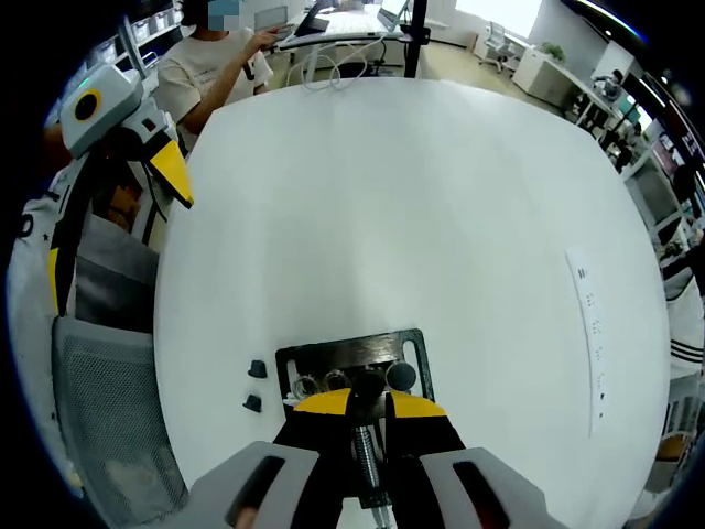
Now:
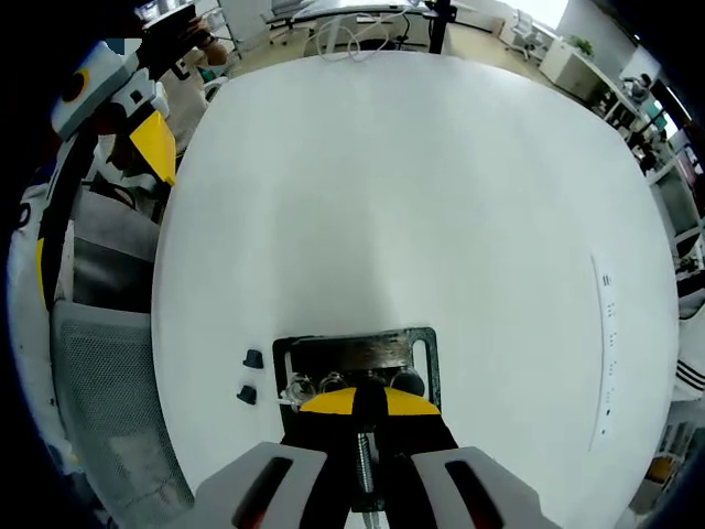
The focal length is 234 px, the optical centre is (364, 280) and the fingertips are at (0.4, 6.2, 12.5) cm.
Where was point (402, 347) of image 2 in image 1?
[394, 344]
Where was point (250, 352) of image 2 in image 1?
[254, 362]
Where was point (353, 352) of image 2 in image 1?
[349, 351]
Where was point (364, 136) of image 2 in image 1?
[346, 160]
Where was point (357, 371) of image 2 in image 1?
[354, 368]
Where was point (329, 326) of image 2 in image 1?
[323, 334]
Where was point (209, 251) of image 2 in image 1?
[209, 269]
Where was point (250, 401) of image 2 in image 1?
[256, 409]
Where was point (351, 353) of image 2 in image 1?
[348, 352]
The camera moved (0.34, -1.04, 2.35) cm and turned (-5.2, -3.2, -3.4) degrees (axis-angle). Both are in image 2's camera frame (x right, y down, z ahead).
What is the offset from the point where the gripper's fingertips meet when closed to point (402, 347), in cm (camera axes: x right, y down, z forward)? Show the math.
Same point in image 1: (394, 344)
Lens distortion: small
Corrected for the turn = (394, 344) rotated by (5.2, 3.2, 3.4) degrees = (403, 324)
Shift in y = 324 - 347 = -23 px
Pixels from centre = 324 - 280 = 44 px
Depth = (focal length * move down - pixels from centre * move ahead) / shift = (234 * (-1.04) - 44 * 2.35) / (-23) = (-243.36 - 103.4) / (-23) = -346.76 / (-23) = 15.1 cm
Right of the camera ≈ 2.6 cm
Down from the camera ≈ 4.5 cm
From the fingertips = (right, down, depth) - fingertips = (2.6, 4.5, 15.1) - (0.4, 6.2, 12.5) = (2.2, -1.7, 2.6) cm
Between the fingers? no
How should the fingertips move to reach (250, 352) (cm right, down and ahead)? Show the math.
Same point in image 1: (254, 362)
Lens distortion: too large to triangulate
Depth by eye ≈ 18.1 cm
Right of the camera ≈ -9.9 cm
Down from the camera ≈ 6.2 cm
From the fingertips = (right, down, depth) - fingertips = (-9.9, 6.2, 18.1) - (0.4, 6.2, 12.5) = (-10.3, 0.0, 5.6) cm
Between the fingers? no
